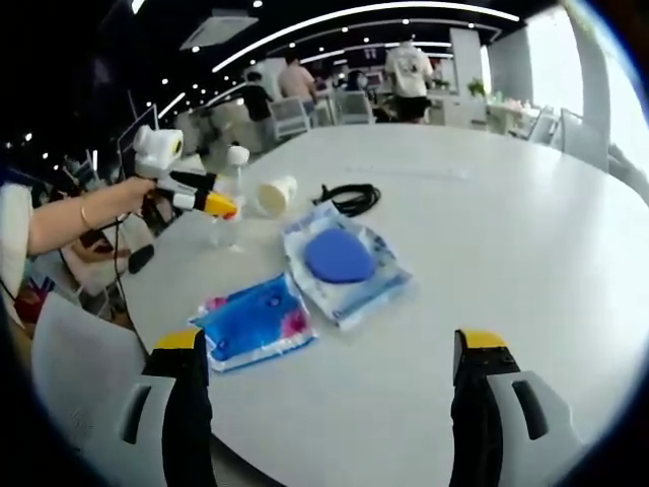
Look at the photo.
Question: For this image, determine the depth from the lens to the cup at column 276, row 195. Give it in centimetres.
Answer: about 38.3 cm

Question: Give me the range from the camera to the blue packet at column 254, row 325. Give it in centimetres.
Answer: about 22.0 cm

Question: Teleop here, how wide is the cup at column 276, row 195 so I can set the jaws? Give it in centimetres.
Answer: about 7.8 cm

